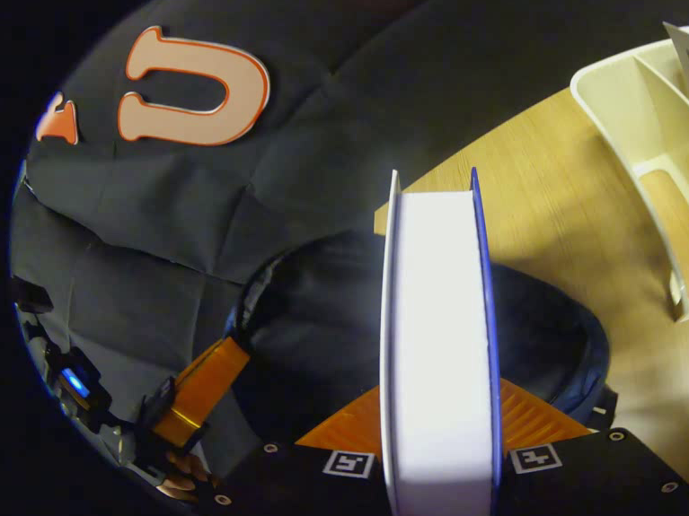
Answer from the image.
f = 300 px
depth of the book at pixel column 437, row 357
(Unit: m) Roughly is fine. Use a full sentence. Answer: From where the picture was taken, the book at pixel column 437, row 357 is about 0.09 meters away.
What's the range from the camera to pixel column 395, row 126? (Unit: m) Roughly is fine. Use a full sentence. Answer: From the viewpoint of this photo, pixel column 395, row 126 is 0.44 meters away.
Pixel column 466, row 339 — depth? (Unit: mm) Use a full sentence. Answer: The range from the camera to pixel column 466, row 339 is 93 millimeters.
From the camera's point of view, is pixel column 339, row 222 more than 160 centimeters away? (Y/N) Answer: N
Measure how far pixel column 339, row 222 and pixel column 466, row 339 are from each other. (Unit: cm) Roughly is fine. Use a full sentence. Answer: Pixel column 466, row 339 lies at a distance from pixel column 339, row 222 of about 66 centimeters.
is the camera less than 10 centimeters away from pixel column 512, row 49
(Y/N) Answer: N
